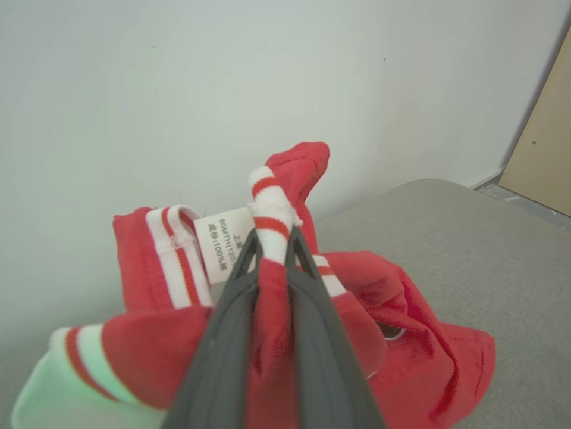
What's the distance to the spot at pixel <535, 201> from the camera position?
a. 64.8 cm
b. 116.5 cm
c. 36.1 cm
b.
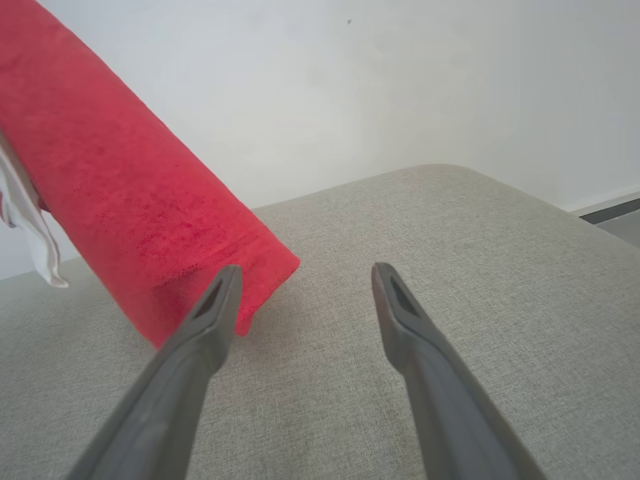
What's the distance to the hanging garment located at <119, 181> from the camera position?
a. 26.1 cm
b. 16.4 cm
b.
